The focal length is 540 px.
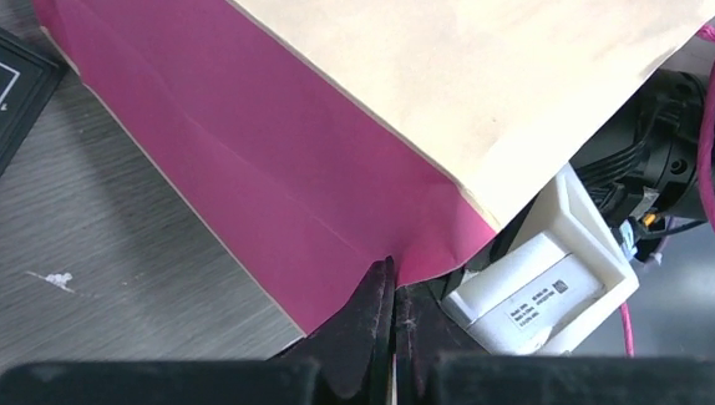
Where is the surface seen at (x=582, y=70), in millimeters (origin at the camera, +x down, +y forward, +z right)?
(-32, 125, 54)

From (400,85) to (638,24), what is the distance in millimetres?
70

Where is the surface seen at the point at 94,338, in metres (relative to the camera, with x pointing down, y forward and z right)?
(0.072, 0.297, -0.140)

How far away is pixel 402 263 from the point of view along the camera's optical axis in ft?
0.432

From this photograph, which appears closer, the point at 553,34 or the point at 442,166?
the point at 442,166

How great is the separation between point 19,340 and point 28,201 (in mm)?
70

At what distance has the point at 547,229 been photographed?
0.484 ft

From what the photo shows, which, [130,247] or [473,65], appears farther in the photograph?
[130,247]

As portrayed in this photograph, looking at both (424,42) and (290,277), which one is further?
(290,277)

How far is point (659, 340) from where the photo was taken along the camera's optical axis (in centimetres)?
57.9

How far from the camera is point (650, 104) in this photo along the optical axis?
179mm

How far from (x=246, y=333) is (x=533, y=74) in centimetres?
26.7

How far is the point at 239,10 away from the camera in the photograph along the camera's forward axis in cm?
13.6

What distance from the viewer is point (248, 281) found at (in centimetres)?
34.3

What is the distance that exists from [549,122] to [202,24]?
9.8 cm

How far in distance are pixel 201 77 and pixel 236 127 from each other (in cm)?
1.9

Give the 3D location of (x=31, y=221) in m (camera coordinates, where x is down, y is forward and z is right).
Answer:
(0.010, 0.286, -0.165)

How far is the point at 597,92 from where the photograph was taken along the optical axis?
12.0 centimetres

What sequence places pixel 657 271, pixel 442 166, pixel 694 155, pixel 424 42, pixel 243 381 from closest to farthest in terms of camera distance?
1. pixel 243 381
2. pixel 442 166
3. pixel 424 42
4. pixel 694 155
5. pixel 657 271

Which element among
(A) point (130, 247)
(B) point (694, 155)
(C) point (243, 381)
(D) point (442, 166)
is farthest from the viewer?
(A) point (130, 247)

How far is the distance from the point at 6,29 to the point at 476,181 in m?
0.283

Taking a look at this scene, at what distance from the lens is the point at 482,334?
135 millimetres

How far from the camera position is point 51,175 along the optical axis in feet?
0.958
